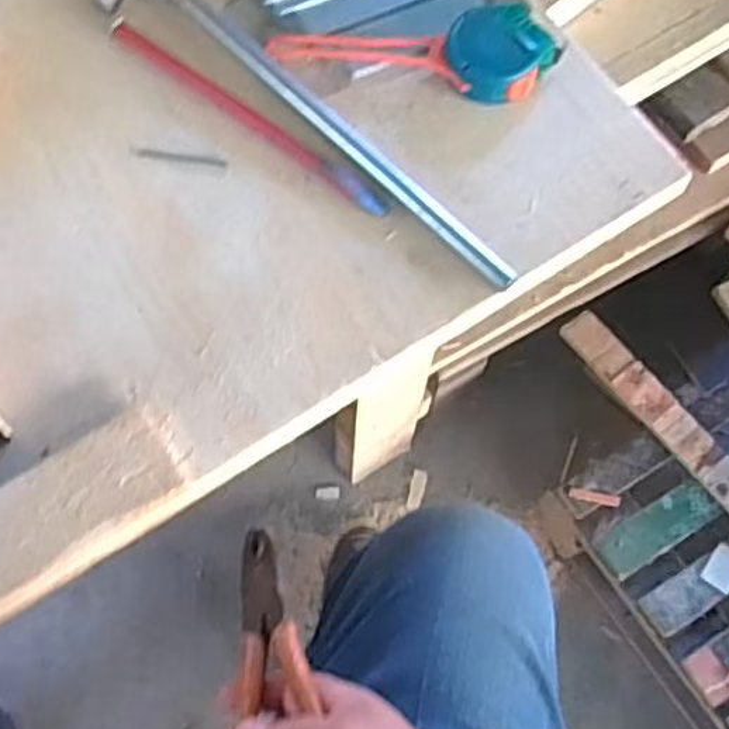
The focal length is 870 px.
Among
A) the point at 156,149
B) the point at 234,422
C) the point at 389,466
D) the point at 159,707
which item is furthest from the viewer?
the point at 389,466

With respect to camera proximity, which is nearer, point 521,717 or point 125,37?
point 521,717

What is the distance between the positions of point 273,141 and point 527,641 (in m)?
0.369

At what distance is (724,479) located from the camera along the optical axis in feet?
3.287

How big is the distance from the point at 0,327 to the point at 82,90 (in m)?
0.183

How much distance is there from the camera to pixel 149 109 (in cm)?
60.3

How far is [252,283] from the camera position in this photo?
1.809 feet

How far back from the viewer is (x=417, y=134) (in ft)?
1.985

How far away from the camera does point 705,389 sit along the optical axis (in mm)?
1101

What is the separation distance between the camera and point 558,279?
106.1 cm

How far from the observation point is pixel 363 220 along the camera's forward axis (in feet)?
1.877

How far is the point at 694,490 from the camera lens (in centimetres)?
101.2

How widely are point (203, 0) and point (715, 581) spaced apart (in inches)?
31.28

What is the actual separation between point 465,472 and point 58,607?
53.2 centimetres

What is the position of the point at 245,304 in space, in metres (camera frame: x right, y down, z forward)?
(-0.074, -0.037, 0.547)

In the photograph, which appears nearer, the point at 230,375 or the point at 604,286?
the point at 230,375

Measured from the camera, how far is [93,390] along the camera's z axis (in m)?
0.527

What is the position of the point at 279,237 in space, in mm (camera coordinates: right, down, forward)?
(-55, -82, 566)

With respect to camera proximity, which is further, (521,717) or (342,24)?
(342,24)

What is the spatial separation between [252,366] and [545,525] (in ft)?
2.196

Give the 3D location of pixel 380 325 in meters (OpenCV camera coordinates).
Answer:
(0.010, -0.024, 0.544)

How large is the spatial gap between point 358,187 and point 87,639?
725mm

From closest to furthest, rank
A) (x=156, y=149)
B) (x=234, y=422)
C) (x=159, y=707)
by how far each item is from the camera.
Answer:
(x=234, y=422)
(x=156, y=149)
(x=159, y=707)
